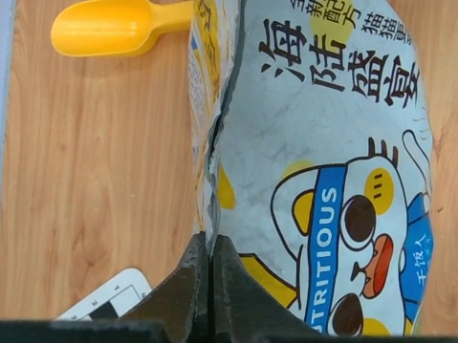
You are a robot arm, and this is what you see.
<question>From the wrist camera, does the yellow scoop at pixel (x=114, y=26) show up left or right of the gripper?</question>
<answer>left</answer>
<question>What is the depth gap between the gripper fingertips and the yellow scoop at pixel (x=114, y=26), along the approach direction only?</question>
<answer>0.313 m</answer>
